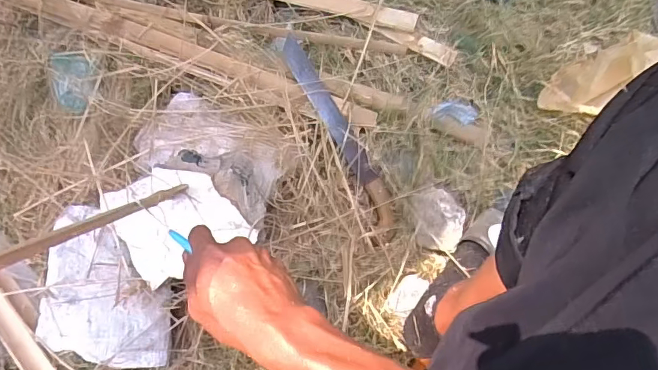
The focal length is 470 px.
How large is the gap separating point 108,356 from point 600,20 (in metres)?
0.83

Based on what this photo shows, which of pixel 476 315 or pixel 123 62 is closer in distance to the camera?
pixel 476 315

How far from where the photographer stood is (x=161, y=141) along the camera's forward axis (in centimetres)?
62.1

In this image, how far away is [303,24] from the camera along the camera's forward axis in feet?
2.39

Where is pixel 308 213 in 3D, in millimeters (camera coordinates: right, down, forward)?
(-27, 38, 631)

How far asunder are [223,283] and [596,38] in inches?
26.36

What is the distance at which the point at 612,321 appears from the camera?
27.8 centimetres

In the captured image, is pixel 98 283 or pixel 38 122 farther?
pixel 38 122

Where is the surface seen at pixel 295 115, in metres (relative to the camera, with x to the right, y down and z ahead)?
(-0.047, -0.099, 0.662)

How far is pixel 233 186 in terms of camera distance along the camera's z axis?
55.4 cm

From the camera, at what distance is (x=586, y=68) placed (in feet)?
2.01

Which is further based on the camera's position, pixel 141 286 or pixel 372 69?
pixel 372 69

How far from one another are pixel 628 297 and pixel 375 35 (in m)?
0.54

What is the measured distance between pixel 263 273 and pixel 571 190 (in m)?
0.23

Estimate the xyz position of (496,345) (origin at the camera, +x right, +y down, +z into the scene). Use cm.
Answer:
(12.2, 11.7, 34.3)

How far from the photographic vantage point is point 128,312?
0.57 meters

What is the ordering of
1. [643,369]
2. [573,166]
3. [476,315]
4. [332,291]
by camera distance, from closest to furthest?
[643,369]
[573,166]
[476,315]
[332,291]

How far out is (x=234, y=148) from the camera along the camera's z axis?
60.7 centimetres

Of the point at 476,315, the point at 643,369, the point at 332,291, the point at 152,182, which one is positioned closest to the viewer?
the point at 643,369

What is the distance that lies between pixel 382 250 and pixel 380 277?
0.04 meters

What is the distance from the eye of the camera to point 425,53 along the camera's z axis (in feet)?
2.34

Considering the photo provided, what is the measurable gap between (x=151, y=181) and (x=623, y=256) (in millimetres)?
484

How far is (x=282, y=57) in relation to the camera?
0.67 metres
